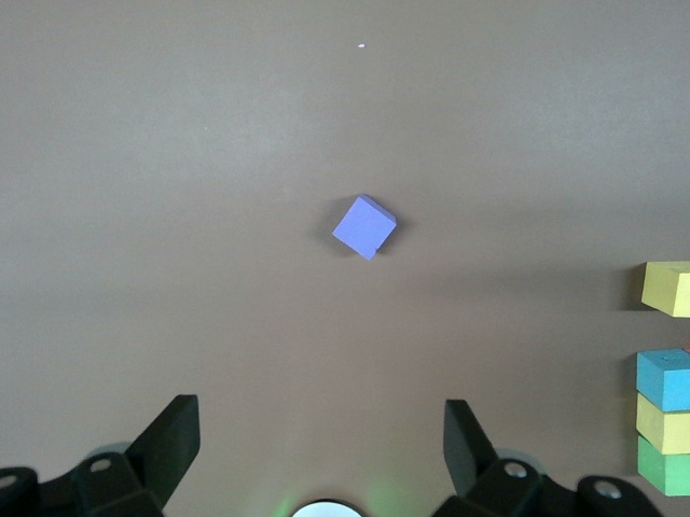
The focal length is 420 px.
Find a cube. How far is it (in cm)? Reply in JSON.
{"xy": [666, 279], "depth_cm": 53.5}
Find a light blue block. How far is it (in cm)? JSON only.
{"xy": [368, 223], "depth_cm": 52.6}
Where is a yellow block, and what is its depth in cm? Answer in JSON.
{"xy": [664, 430], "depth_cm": 56.7}
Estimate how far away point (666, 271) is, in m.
0.536
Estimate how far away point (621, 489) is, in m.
0.094
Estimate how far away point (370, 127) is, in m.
0.557
